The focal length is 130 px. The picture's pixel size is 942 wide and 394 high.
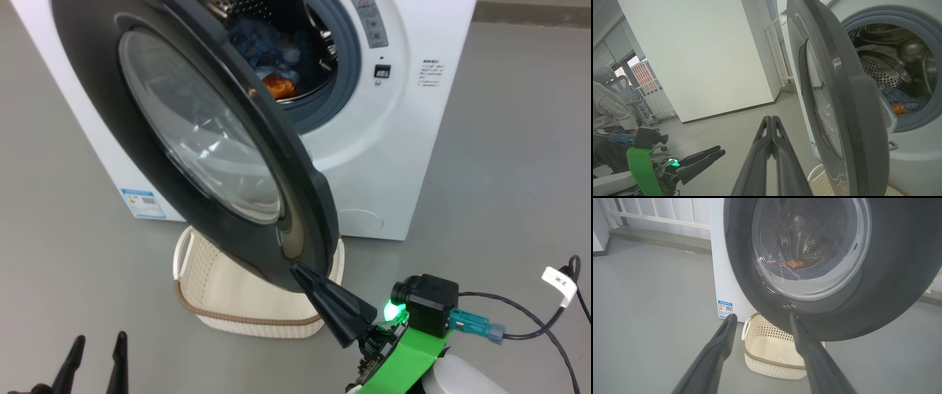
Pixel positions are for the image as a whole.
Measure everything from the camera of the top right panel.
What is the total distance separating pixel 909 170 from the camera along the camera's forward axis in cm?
32.3

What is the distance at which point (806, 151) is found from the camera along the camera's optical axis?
76.5 cm

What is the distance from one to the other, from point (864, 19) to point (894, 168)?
41.0 centimetres

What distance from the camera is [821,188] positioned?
489 millimetres

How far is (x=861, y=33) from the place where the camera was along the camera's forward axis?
315 mm

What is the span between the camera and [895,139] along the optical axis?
34.3 centimetres

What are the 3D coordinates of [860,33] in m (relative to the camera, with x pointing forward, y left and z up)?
(0.316, -0.229, 0.156)

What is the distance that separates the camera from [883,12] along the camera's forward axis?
0.26 metres

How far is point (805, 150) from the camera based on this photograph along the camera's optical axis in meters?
0.77

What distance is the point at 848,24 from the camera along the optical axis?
12.73 inches

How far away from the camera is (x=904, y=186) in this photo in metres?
0.35

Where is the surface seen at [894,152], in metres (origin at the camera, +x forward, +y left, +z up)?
(0.350, -0.352, -0.153)

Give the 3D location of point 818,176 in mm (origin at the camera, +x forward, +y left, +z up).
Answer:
(480, -189, -292)
